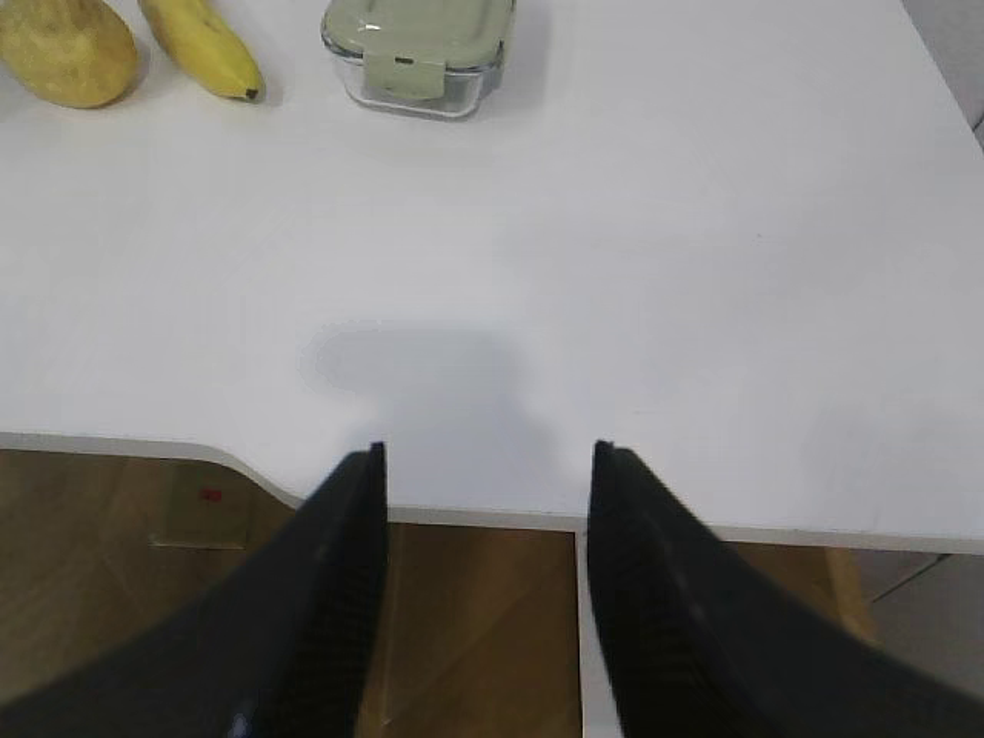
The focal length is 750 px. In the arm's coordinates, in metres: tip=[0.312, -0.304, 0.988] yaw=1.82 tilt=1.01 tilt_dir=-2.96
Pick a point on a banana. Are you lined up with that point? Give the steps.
Banana: pixel (189, 29)
Going straight down, the gripper lands at: (424, 690)
Offset right in the image ≈ -0.147 m
Offset up in the image ≈ 0.353 m
Image right, in the arm's axes = (cos(yaw), sin(yaw)) = (cos(1.82), sin(1.82)) = (-0.247, 0.969)
Image up, in the arm's axes = (-sin(yaw), cos(yaw)) = (-0.969, -0.247)
Move = offset right × image right + offset up × image up = -0.147 × (-0.247, 0.969) + 0.353 × (-0.969, -0.247) = (-0.306, -0.230) m
New position = tip + move = (0.312, -0.304) + (-0.306, -0.230) = (0.006, -0.534) m
Distance to move = √((-0.306)² + (-0.230)²) = 0.383 m
Lined up (within 0.02 m)? 0.383 ≥ 0.02, so no
